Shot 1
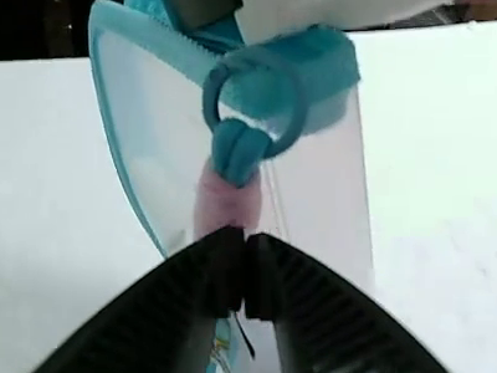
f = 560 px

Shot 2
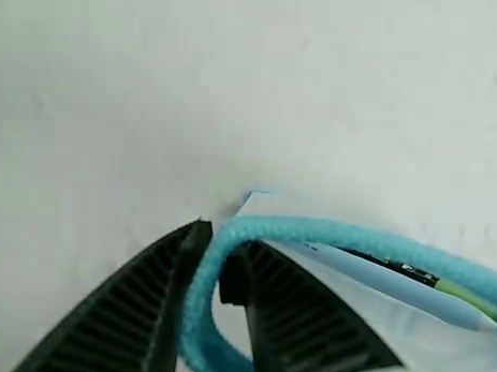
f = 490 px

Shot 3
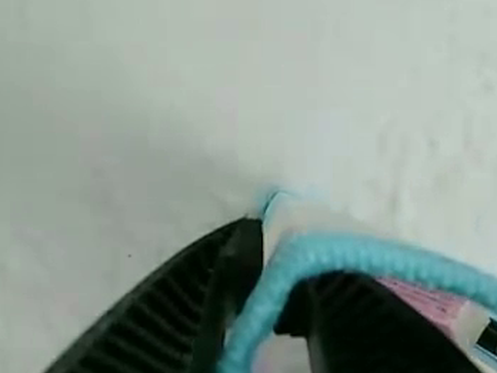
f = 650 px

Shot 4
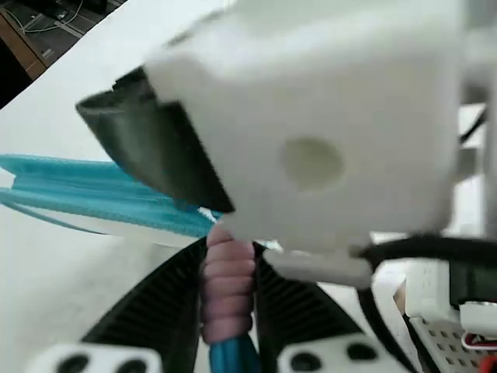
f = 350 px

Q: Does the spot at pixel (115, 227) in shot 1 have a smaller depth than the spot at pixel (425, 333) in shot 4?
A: No.
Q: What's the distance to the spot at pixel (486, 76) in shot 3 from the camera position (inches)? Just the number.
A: 9.9
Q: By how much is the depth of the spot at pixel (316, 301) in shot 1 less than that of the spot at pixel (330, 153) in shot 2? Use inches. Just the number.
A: 6.6
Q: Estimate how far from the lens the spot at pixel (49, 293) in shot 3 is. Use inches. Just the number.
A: 10.4
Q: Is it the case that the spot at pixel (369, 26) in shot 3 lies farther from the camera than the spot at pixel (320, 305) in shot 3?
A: Yes.
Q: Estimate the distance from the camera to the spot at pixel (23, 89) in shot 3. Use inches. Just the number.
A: 9.9
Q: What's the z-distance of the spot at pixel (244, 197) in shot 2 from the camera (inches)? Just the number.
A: 10.7
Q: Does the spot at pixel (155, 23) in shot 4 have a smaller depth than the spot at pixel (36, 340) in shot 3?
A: No.
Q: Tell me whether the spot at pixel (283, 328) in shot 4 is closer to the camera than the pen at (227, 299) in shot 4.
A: Yes.
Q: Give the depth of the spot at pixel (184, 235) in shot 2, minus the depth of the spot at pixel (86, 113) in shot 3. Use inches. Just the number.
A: -4.8
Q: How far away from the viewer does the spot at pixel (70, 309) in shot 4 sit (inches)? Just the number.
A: 12.7
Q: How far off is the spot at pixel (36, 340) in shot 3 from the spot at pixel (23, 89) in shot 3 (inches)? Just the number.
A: 3.9
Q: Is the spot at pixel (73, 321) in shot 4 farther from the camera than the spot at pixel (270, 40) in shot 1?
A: Yes.
